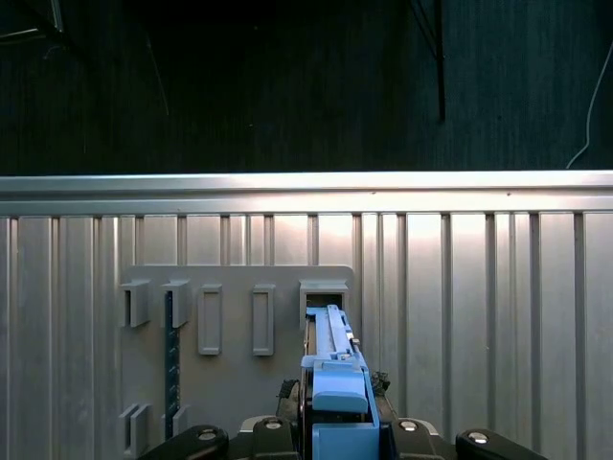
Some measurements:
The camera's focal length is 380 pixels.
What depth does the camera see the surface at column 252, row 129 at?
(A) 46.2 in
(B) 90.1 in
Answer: (A)
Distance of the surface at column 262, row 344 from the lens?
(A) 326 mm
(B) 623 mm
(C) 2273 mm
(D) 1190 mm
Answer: (A)
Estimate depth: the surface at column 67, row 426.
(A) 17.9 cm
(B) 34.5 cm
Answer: (B)
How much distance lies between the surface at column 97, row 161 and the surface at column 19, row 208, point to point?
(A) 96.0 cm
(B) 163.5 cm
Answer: (A)
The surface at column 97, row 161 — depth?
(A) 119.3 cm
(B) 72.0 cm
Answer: (A)
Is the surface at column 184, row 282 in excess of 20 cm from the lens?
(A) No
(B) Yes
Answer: (B)
